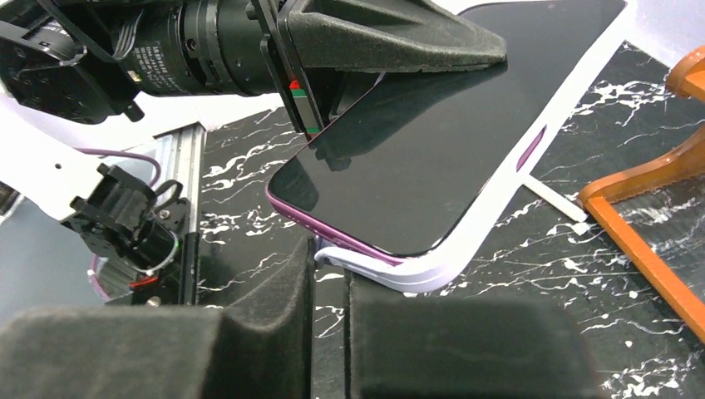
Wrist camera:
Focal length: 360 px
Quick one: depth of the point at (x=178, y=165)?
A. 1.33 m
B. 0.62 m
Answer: B
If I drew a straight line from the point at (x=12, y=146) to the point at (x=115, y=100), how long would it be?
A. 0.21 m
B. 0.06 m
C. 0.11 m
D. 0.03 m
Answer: A
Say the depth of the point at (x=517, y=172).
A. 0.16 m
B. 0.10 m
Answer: B
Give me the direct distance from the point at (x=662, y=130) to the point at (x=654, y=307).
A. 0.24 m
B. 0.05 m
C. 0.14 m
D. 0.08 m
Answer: A
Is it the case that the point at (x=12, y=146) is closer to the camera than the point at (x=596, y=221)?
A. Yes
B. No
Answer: A
